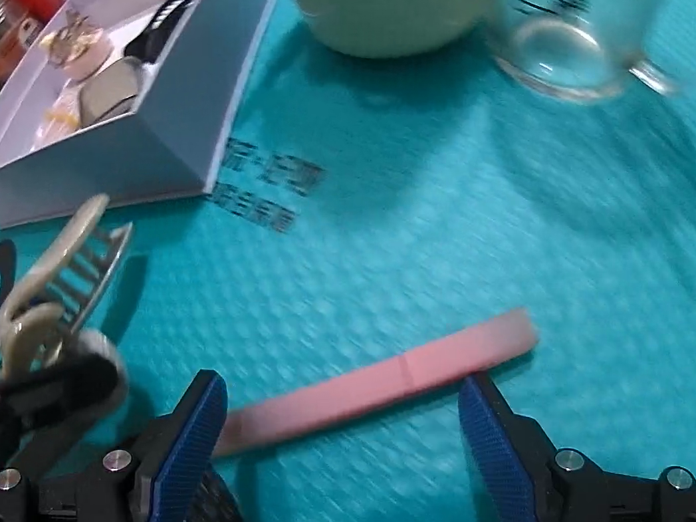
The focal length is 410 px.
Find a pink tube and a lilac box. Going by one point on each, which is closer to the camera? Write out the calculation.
Pink tube: at (484, 345), depth ≈ 11.8 cm
Lilac box: at (171, 123), depth ≈ 15.1 cm
Compare the depths: 11.8 < 15.1
Closer to the camera: pink tube
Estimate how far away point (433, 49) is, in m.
0.167
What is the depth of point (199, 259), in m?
0.168
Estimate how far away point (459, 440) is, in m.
0.115
